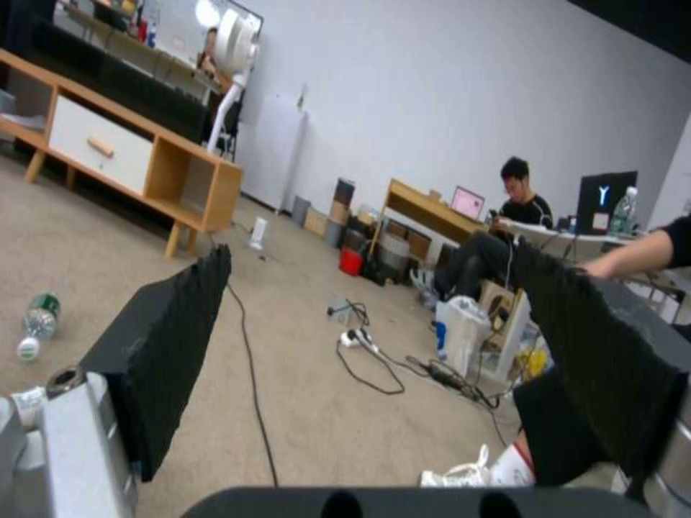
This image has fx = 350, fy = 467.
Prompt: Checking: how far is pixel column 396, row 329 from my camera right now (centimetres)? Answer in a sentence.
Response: Relative to the camera, pixel column 396, row 329 sits at a depth of 218.8cm.

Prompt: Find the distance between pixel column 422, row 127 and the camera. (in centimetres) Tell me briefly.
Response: Measured from the camera, pixel column 422, row 127 is 432.1cm away.

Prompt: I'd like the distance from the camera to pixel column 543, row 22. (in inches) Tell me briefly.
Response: Pixel column 543, row 22 sits 166.1in from the camera.

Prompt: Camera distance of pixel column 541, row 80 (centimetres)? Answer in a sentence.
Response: The distance from the camera to pixel column 541, row 80 is 427.3cm.

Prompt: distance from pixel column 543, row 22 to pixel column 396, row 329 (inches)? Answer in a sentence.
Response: A straight line from pixel column 543, row 22 to pixel column 396, row 329 would be 150.8in long.

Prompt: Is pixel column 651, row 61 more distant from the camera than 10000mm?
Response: No

